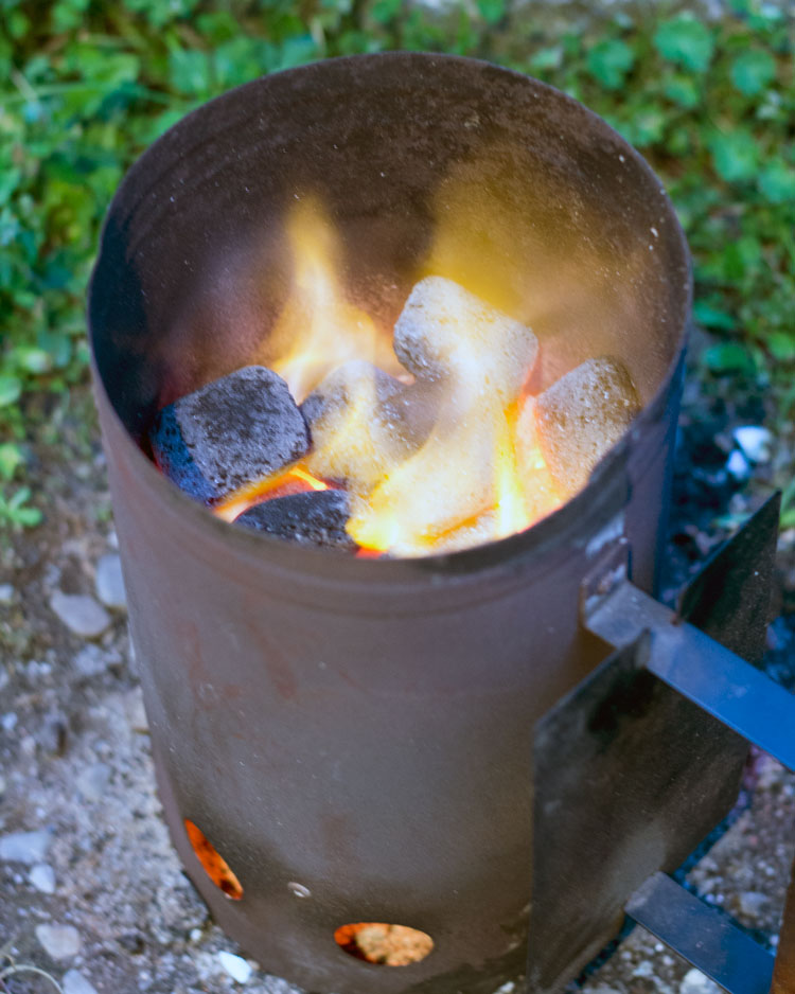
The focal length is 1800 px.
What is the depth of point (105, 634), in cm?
73.1
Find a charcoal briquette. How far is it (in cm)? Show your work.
Position in the image: (230, 433)
Endpoints: (158, 463), (296, 406)
Span in the image = sqrt((296 - 158)^2 + (463 - 406)^2) = 149 px
True span: about 5.1 cm
Distance = focal length * true span / span in the image = 1800 * 5.1 / 149 = 61.6 cm
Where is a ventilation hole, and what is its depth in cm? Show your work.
Position in the image: (384, 943)
Endpoints: (334, 937), (431, 948)
Span in the image = sqrt((431 - 334)^2 + (948 - 937)^2) = 98 px
True span: about 3.5 cm
Distance = focal length * true span / span in the image = 1800 * 3.5 / 98 = 64.3 cm
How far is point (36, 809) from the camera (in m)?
0.679
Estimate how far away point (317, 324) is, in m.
0.684
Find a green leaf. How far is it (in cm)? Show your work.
Position in the image: (685, 42)
Endpoints: (659, 27), (711, 57)
Span in the image = sqrt((711 - 659)^2 + (57 - 27)^2) = 60 px
True span: about 2.9 cm
Distance = focal length * true span / span in the image = 1800 * 2.9 / 60 = 87.0 cm
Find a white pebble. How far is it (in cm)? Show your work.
Position in the image: (80, 614)
Endpoints: (51, 597), (105, 628)
Span in the image = sqrt((105 - 51)^2 + (628 - 597)^2) = 62 px
True span: about 2.5 cm
Distance = focal length * true span / span in the image = 1800 * 2.5 / 62 = 72.6 cm
